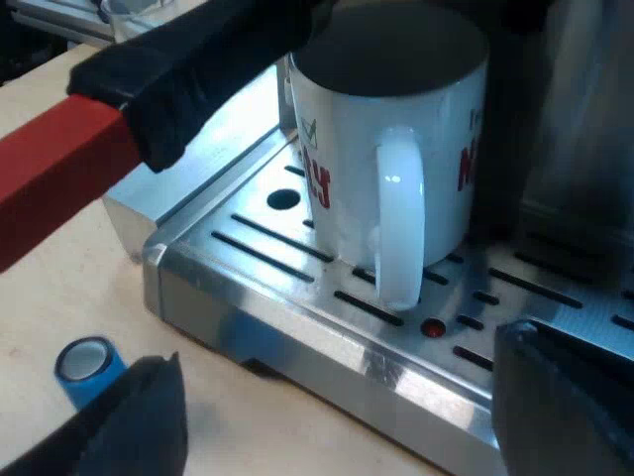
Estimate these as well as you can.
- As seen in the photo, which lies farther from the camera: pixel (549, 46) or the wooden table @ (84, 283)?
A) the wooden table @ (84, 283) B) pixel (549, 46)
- A
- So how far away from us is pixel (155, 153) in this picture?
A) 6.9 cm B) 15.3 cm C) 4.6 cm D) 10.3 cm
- B
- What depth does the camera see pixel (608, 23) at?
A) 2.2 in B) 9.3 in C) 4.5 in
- B
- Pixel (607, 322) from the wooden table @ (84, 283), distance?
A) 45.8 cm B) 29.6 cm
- B
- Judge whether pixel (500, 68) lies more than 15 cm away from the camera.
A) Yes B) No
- A
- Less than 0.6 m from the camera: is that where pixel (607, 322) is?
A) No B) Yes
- B
